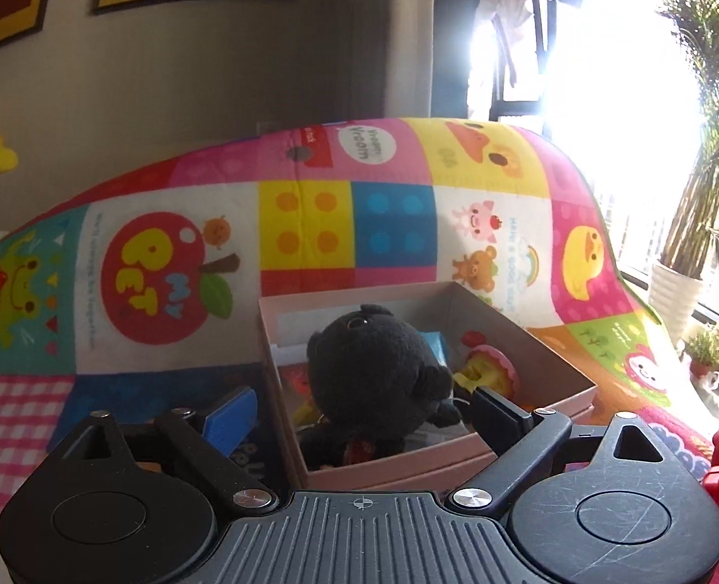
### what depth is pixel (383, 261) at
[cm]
Around 41 cm.

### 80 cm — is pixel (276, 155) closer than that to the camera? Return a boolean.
True

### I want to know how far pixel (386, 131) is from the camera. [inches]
Around 18 in.

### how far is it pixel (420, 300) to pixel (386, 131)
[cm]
Around 24 cm.

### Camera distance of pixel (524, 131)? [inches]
Around 21 in.

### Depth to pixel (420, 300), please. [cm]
Around 37 cm.

